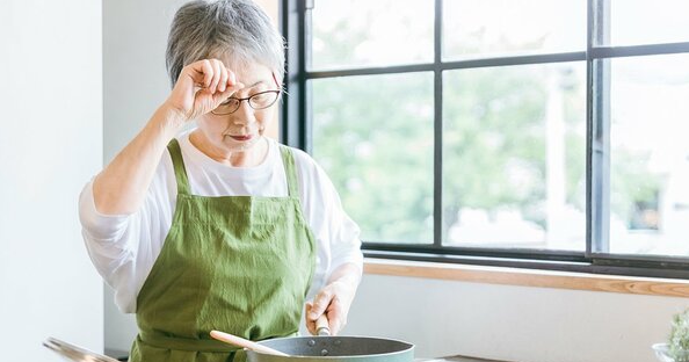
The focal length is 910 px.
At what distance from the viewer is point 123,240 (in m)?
1.44

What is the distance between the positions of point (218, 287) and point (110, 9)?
1904 millimetres

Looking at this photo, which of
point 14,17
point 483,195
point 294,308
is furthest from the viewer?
point 483,195

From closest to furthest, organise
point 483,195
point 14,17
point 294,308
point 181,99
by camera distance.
point 181,99 → point 294,308 → point 14,17 → point 483,195

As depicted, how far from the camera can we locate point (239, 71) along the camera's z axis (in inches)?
60.4

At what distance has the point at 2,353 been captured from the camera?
7.37 ft

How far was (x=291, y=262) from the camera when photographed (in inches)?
65.0

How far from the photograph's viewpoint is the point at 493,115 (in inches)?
106

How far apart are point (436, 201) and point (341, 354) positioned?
142cm

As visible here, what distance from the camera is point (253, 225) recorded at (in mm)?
1631

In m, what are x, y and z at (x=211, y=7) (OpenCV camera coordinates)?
(-0.23, -0.30, 1.59)

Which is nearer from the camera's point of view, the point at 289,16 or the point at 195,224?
the point at 195,224

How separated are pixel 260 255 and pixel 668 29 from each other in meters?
1.33

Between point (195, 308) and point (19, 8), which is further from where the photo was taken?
point (19, 8)

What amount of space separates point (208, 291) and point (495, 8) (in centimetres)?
151

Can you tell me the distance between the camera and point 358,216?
9.85ft

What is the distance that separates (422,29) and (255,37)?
1337 millimetres

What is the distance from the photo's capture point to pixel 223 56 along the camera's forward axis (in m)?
1.53

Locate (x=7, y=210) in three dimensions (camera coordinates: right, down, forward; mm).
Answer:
(-823, 72, 2234)

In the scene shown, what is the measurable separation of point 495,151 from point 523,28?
1.21ft

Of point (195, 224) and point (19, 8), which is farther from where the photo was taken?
point (19, 8)

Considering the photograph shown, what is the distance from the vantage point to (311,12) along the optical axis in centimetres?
307

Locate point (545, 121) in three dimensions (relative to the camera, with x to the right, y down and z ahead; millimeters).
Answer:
(576, -171, 2596)
